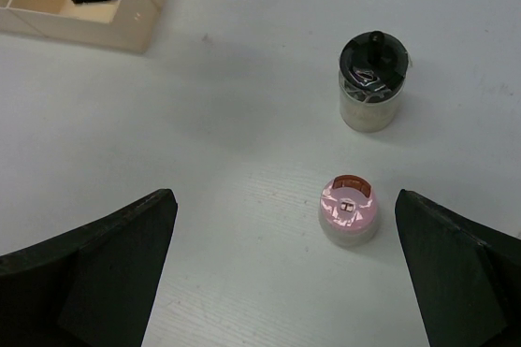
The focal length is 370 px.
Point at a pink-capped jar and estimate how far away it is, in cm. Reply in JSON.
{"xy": [349, 222], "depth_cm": 29.5}
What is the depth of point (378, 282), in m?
0.373
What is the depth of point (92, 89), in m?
0.504
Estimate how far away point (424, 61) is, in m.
0.435
